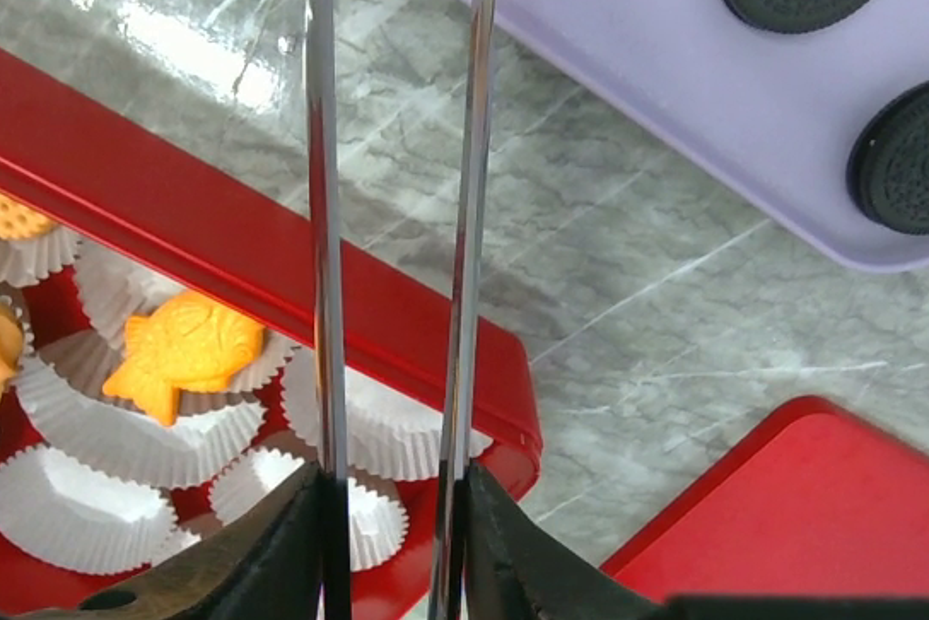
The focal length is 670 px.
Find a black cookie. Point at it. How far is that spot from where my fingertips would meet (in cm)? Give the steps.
Where the fingertips would meet: at (393, 478), depth ≈ 14.9 cm
Black cookie: at (900, 163), depth ≈ 19.7 cm
Forward = object depth − fingertip depth = 19.7 − 14.9 = 4.8 cm
Right of the fingertips ≈ 14.9 cm
Down from the fingertips ≈ -8.7 cm
Total distance = √(forward² + right² + down²) = √(4.8² + 14.9² + (-8.7)²) = 17.9 cm
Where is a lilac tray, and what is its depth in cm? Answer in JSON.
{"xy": [767, 108], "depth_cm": 20.1}
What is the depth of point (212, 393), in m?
0.248
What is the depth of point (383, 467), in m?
0.272
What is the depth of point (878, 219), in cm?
20.9
